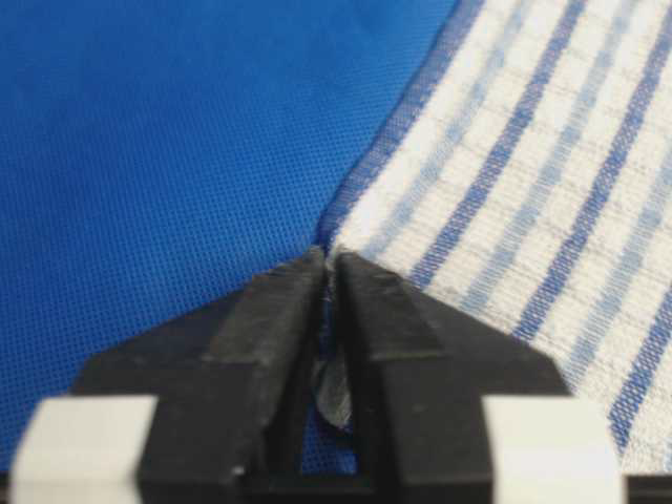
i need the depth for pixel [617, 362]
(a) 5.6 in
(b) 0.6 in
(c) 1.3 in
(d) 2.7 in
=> a
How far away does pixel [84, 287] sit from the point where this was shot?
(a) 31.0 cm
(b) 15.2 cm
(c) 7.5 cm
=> b
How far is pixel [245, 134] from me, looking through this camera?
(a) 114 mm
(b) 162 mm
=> b
